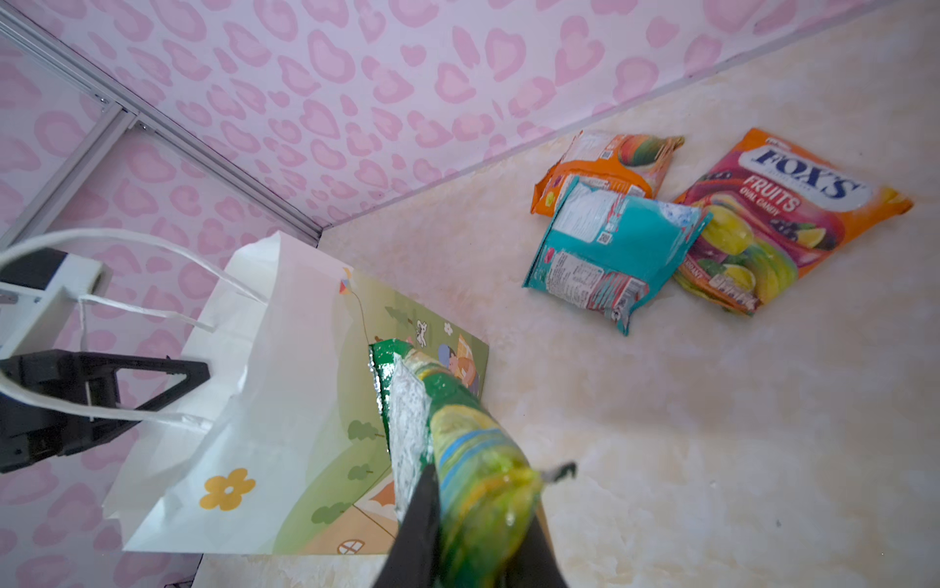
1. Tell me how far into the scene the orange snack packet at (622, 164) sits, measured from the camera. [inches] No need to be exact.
15 inches
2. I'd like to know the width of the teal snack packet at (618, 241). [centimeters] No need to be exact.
13 centimeters
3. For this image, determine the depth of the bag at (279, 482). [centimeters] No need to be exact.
20 centimeters
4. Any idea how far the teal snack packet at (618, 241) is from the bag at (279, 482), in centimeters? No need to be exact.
34 centimeters
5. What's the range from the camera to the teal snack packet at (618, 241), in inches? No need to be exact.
13 inches
